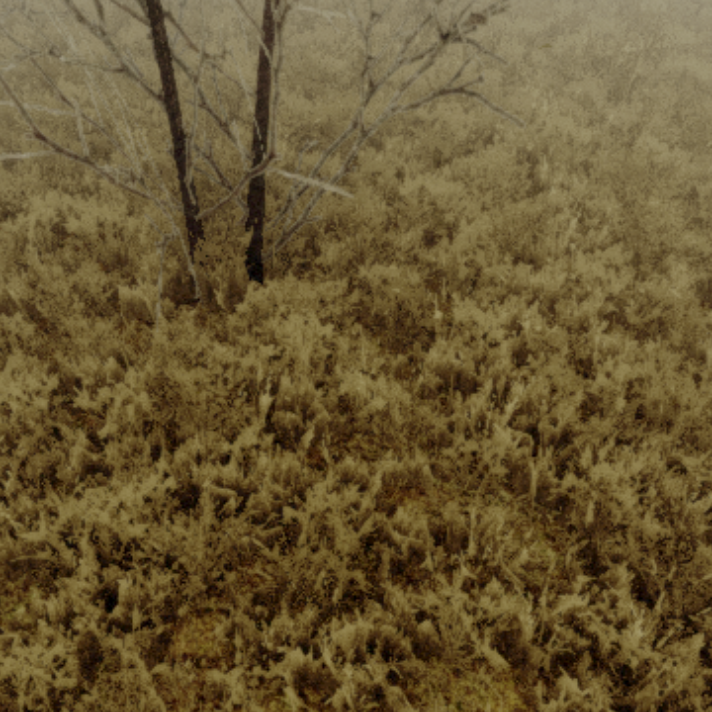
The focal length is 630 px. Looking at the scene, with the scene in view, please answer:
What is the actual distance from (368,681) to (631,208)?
4475 mm

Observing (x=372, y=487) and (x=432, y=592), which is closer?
(x=432, y=592)

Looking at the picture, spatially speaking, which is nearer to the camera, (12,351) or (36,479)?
(36,479)

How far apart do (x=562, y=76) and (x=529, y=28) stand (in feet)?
3.78

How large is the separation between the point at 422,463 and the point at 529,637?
1152 millimetres

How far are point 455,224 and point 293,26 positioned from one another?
5960 millimetres

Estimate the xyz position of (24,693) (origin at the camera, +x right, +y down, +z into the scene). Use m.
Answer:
(-1.53, 1.55, 2.82)

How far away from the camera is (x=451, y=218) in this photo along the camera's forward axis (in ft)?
18.7

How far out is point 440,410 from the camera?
175 inches

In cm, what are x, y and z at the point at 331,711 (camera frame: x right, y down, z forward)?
(-13, 168, 305)

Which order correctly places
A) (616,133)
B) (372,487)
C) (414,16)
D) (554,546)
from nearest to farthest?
(372,487) → (554,546) → (616,133) → (414,16)

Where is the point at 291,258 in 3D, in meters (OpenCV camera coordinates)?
(-0.59, -0.87, 5.52)

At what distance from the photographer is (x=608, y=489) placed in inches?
136

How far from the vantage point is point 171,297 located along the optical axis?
5359 millimetres

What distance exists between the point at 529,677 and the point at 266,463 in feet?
5.65

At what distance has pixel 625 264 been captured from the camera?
589cm

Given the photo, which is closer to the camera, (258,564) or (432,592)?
(432,592)

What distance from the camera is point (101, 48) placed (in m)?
8.64

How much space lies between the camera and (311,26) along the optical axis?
1063cm

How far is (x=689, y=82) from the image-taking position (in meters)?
7.77

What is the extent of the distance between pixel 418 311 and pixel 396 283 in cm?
38

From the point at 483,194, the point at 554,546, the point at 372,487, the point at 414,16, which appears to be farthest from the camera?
the point at 414,16

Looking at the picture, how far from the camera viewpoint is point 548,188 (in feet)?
21.9
